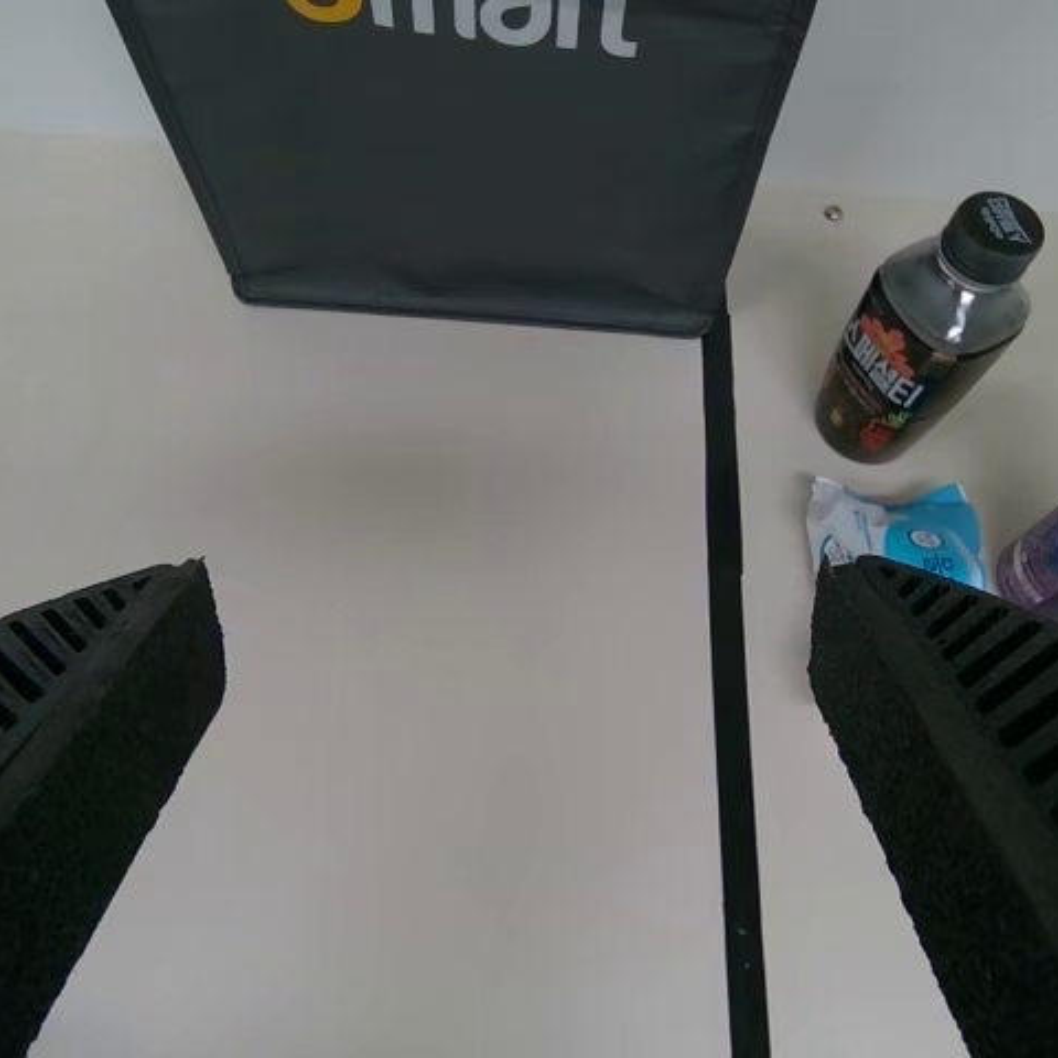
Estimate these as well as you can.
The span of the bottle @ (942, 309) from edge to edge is 72 millimeters.
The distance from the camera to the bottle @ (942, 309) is 401 millimeters.
